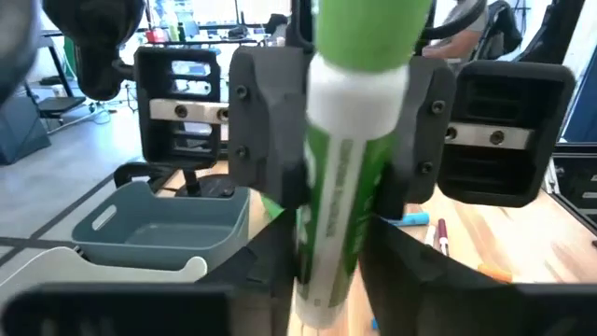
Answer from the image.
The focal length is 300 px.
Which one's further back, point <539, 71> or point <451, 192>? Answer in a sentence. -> Out of point <539, 71> and point <451, 192>, the one further from the camera is point <451, 192>.
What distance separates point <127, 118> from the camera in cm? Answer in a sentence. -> From the viewpoint of this photo, point <127, 118> is 365.6 cm away.
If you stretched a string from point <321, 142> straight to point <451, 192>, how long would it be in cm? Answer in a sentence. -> The distance of point <321, 142> from point <451, 192> is about 11.2 cm.
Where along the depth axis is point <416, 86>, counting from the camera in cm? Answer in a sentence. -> The depth of point <416, 86> is 12.3 cm.
